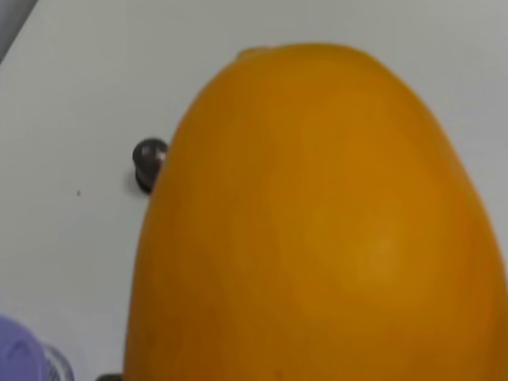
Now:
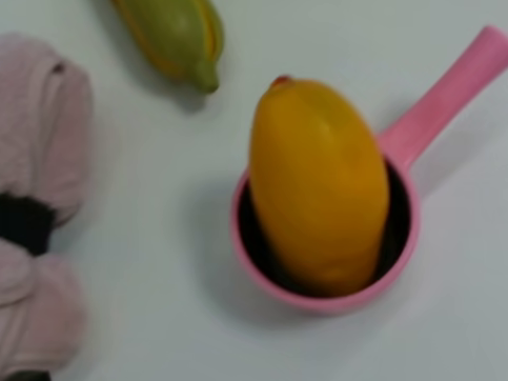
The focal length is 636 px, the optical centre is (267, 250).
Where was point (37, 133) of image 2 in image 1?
out of view
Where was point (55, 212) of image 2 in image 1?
out of view
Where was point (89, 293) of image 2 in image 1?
out of view
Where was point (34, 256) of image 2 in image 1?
out of view
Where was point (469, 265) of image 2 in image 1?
out of view
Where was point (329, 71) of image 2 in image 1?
out of view
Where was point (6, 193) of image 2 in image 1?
out of view
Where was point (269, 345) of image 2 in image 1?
out of view
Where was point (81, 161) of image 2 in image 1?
out of view
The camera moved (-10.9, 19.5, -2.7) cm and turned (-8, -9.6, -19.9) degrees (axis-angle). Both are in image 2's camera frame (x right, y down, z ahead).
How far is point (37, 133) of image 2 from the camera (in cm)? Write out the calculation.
Match in image 1: out of view, so can't triangulate
Depth by eye ≈ 26.8 cm
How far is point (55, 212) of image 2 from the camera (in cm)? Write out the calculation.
Match in image 1: out of view, so can't triangulate
Depth by eye ≈ 29.3 cm
